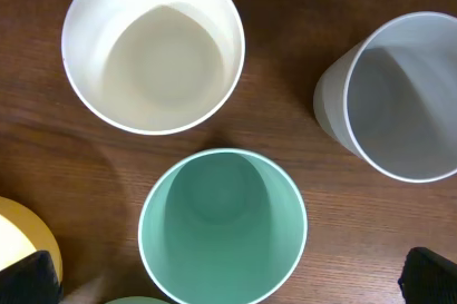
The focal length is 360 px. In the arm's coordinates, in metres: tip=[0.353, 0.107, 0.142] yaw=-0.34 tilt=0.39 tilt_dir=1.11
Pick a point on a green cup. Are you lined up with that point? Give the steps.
Green cup: at (224, 216)
Going straight down, the gripper lands at: (221, 175)
Gap right in the picture ≈ 0.002 m
Gap up in the picture ≈ -0.029 m
Picture right, in the arm's axes = (cos(yaw), sin(yaw)) = (cos(-0.34), sin(-0.34)) = (0.943, -0.333)
Picture up, in the arm's axes = (-sin(yaw), cos(yaw)) = (0.333, 0.943)
Move = gap right × picture right + gap up × picture up = 0.002 × (0.943, -0.333) + (-0.029) × (0.333, 0.943) = (-0.008, -0.028) m
Goal = tip + move = (0.353, 0.107) + (-0.008, -0.028) = (0.345, 0.079) m
Length of the move = √((-0.008)² + (-0.028)²) = 0.029 m
Lined up (within 0.02 m)? 0.029 ≥ 0.02, so no
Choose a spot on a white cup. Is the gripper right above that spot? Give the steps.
White cup: at (409, 90)
Going straight down, the gripper lands at: (221, 175)
Gap right in the picture ≈ 0.118 m
Gap up in the picture ≈ 0.057 m
Picture right, in the arm's axes = (cos(yaw), sin(yaw)) = (cos(-0.34), sin(-0.34)) = (0.943, -0.333)
Picture up, in the arm's axes = (-sin(yaw), cos(yaw)) = (0.333, 0.943)
Move = gap right × picture right + gap up × picture up = 0.118 × (0.943, -0.333) + 0.057 × (0.333, 0.943) = (0.130, 0.014) m
Goal = tip + move = (0.353, 0.107) + (0.130, 0.014) = (0.483, 0.121) m
Length of the move = √(0.130² + 0.014²) = 0.131 m
Lined up (within 0.02 m)? 0.131 ≥ 0.02, so no
